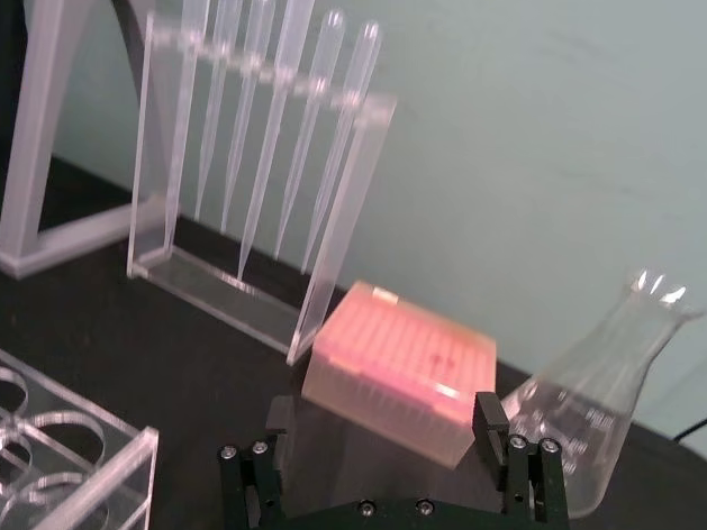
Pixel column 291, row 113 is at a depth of 27.0 inches.
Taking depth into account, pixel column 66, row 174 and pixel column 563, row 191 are 23.7 inches apart.
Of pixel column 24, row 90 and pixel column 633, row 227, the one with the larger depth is pixel column 633, row 227.
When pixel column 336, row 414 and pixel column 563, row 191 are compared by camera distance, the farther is pixel column 563, row 191.
